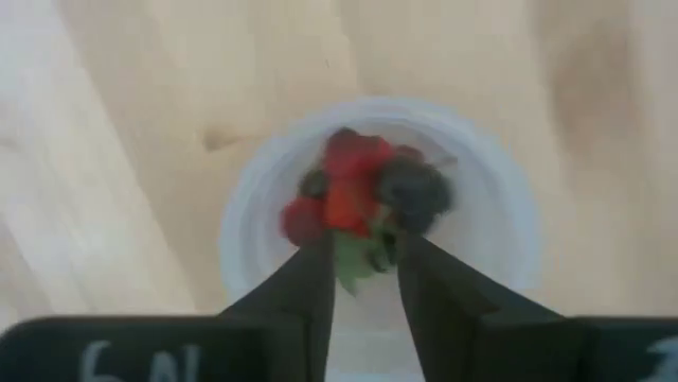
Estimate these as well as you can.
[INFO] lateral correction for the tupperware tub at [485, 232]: Right.
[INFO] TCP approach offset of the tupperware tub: 7.9 cm.
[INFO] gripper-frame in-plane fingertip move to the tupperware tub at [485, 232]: Right: 7.4 cm, down: 3.6 cm.
